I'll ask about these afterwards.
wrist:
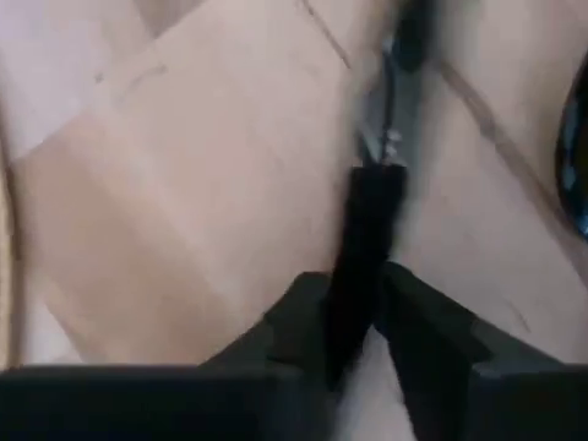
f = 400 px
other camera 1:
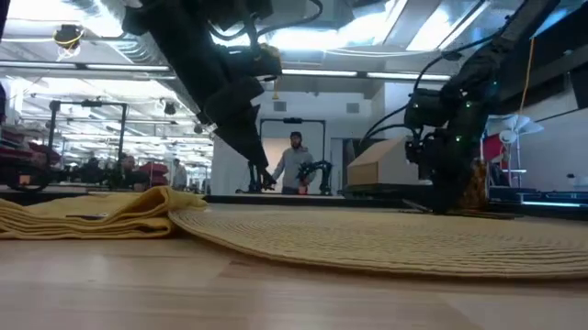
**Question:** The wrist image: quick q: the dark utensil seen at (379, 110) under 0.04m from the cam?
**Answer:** no

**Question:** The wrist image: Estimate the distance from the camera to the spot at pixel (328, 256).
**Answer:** 0.087m

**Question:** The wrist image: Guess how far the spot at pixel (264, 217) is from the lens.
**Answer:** 0.087m

